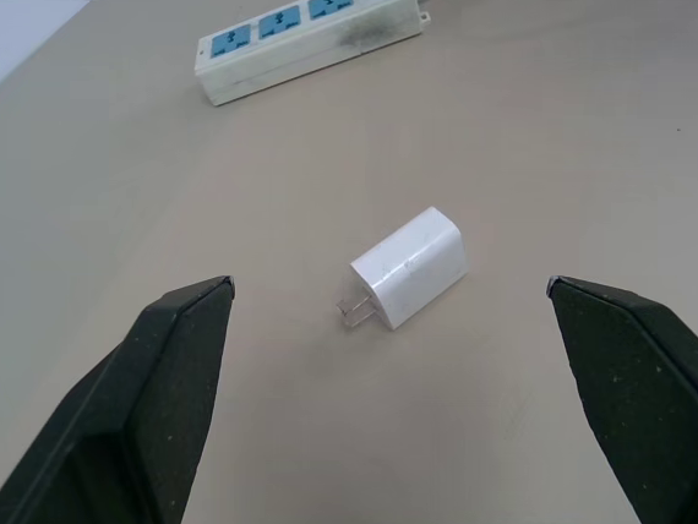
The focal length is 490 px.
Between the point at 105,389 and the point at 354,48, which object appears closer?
the point at 105,389

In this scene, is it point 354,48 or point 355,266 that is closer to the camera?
point 355,266

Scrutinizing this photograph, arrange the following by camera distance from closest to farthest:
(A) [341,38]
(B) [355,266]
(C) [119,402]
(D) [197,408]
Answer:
(C) [119,402], (D) [197,408], (B) [355,266], (A) [341,38]

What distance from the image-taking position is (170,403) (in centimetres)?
6.8

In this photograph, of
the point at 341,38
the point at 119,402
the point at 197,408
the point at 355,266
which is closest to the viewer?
the point at 119,402

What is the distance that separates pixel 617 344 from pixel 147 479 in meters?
0.072

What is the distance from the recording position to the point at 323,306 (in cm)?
22.4

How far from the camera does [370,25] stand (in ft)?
1.071

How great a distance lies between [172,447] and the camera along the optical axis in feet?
0.225

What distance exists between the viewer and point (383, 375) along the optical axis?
0.649 ft

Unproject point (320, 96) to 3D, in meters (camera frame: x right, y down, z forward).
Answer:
(-0.020, -0.113, 0.328)

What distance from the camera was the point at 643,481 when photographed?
7.3cm

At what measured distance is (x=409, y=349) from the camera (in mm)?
202

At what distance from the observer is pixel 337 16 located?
1.060 feet

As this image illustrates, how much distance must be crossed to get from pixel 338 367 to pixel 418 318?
0.040 metres

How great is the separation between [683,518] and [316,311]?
0.170 metres

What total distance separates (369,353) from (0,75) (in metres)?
0.598

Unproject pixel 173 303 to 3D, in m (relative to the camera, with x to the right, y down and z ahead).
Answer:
(-0.028, 0.007, 0.078)

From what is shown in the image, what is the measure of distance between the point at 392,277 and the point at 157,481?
0.134m

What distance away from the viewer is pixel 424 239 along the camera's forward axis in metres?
0.192

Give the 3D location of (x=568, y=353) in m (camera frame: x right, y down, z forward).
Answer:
(0.044, 0.018, 0.097)

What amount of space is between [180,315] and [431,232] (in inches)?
5.26

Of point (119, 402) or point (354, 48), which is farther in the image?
point (354, 48)
